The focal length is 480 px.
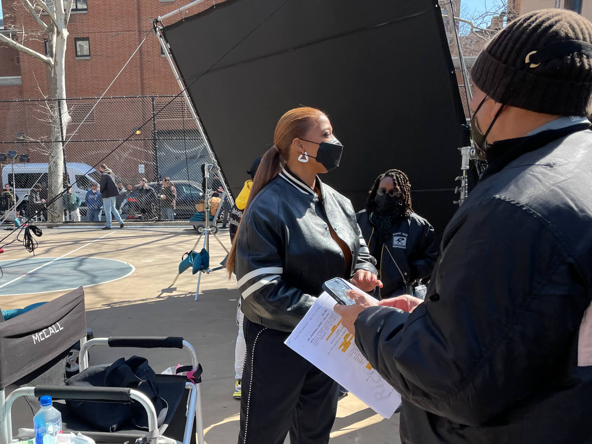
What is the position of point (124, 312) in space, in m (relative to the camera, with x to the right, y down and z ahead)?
(-2.18, 1.15, 6.06)

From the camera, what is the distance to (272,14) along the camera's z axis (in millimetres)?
5227

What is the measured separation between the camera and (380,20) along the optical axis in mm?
4566

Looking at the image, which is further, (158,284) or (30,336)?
(158,284)

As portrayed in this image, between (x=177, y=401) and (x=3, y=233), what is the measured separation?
13.8 meters

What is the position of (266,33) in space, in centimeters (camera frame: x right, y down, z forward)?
(-34, -214, 541)

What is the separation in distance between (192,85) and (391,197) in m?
3.65

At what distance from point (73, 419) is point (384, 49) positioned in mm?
4054

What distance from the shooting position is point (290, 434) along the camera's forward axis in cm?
224

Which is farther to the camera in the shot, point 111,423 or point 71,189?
point 71,189

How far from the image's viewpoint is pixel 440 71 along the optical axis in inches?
176

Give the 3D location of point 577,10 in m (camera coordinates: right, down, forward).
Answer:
(2.29, -1.72, 3.89)

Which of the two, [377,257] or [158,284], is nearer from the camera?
[377,257]

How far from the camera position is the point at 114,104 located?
23.1m

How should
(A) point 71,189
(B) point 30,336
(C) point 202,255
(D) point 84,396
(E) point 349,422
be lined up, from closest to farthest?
(D) point 84,396
(B) point 30,336
(E) point 349,422
(C) point 202,255
(A) point 71,189

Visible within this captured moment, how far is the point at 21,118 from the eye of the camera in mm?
22734

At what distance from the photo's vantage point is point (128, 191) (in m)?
18.0

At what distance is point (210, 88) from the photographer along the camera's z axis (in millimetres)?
6234

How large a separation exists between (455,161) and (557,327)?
4043mm

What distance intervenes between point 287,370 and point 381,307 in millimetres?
988

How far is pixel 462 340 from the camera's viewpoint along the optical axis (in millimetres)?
940

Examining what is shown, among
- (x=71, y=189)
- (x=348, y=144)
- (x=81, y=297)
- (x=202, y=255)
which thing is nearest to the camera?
(x=81, y=297)

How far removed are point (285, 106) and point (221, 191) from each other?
25.6ft
